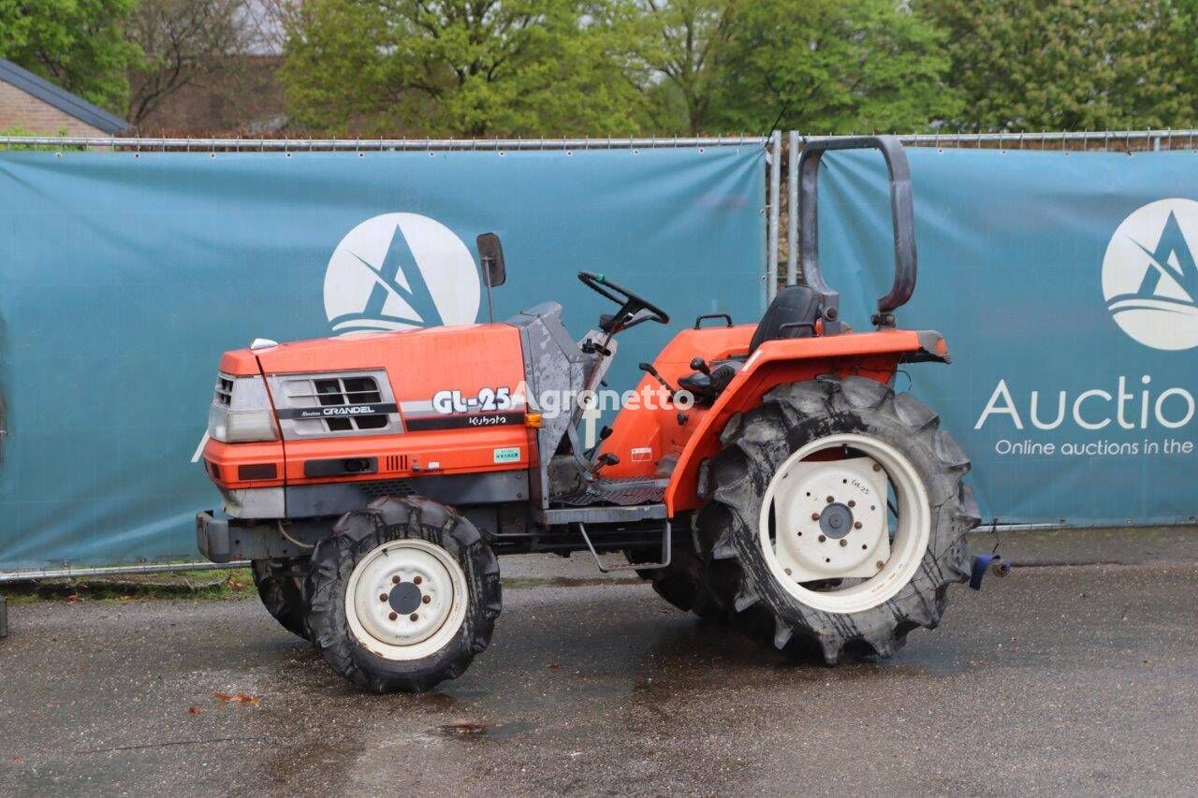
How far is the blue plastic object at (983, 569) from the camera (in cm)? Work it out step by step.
Edge pixels: (970, 570), (1010, 570)
Physical span ≈ 16.5 cm
Apparent span = 1010 - 970 = 40 px
Focal length ≈ 1370 px
Distance from the camera = focal length · physical span / apparent span = 1370 · 16.5 / 40 = 565.1 cm
